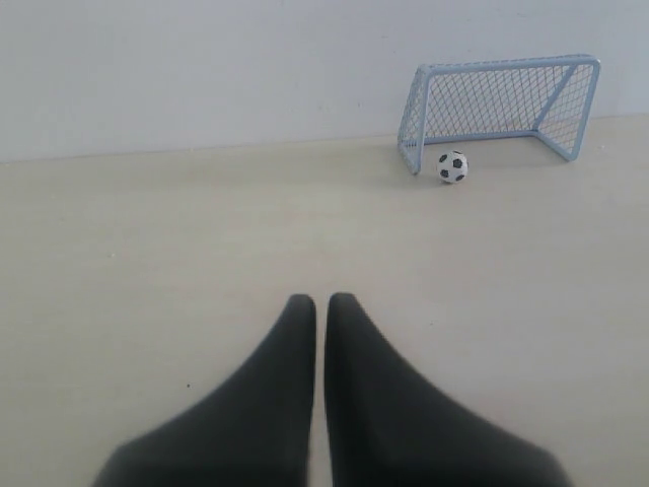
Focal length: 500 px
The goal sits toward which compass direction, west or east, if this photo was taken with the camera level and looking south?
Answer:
west
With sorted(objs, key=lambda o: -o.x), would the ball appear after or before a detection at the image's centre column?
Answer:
before
